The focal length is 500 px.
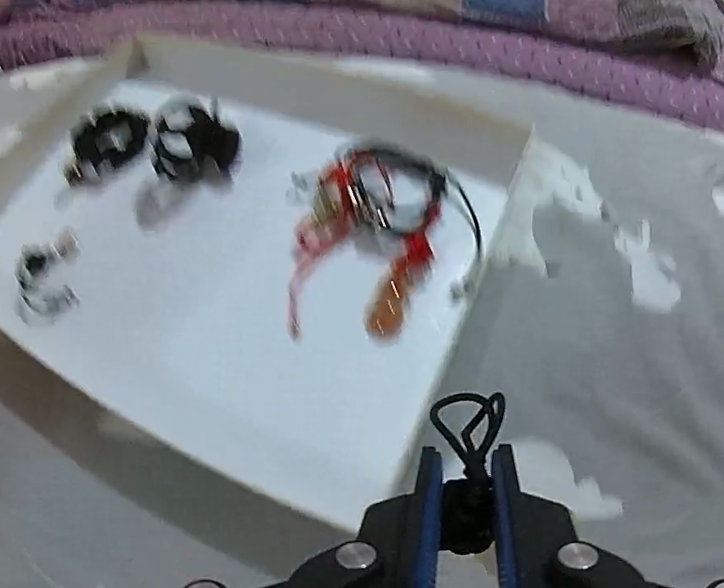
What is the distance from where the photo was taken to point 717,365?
0.727 ft

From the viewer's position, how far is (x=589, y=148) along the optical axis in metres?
0.310

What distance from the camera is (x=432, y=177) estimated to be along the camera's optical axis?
284mm

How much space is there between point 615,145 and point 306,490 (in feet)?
0.975

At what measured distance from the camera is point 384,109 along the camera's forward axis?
302 millimetres

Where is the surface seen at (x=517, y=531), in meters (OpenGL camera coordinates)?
(0.026, -0.042, -0.079)

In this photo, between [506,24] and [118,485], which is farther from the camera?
[506,24]

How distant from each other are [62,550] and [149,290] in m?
0.141

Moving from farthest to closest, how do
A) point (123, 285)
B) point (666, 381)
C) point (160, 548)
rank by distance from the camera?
1. point (123, 285)
2. point (666, 381)
3. point (160, 548)

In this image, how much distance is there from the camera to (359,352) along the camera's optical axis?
0.236m

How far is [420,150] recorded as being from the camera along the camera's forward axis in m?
0.303

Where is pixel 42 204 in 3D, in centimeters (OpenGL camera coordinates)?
(-22.6, 6.4, -29.6)

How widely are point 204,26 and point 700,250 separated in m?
1.049

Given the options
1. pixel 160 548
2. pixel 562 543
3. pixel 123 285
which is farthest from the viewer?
pixel 123 285

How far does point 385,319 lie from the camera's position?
9.55 inches

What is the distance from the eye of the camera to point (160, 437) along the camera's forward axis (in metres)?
0.184

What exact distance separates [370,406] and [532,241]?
128mm

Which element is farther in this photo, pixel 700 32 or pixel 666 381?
pixel 700 32

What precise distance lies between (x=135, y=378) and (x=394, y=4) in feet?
3.034

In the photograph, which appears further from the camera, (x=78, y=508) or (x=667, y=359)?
(x=667, y=359)

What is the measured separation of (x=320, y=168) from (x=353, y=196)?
0.051 metres

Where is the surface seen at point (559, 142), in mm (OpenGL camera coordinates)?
(129, 105, -312)

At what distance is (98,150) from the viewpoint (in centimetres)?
29.6
